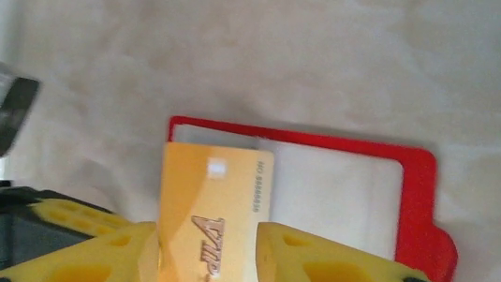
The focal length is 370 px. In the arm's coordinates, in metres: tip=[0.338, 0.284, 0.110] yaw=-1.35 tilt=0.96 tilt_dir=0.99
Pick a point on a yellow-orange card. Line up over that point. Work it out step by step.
Yellow-orange card: at (215, 193)
Spot straight below the gripper: (354, 211)
Offset right in the picture ≈ -0.060 m
Offset up in the picture ≈ 0.006 m
Picture right, in the arm's axes = (cos(yaw), sin(yaw)) = (cos(-1.35), sin(-1.35)) = (0.219, -0.976)
Picture up, in the arm's axes = (-sin(yaw), cos(yaw)) = (0.976, 0.219)
Move = offset right × picture right + offset up × picture up = -0.060 × (0.219, -0.976) + 0.006 × (0.976, 0.219) = (-0.007, 0.060) m
New position = tip + move = (0.338, 0.284) + (-0.007, 0.060) = (0.331, 0.344) m
Length of the move = √((-0.007)² + 0.060²) = 0.060 m
Lined up before the move (within 0.02 m)? 0.060 ≥ 0.02, so no
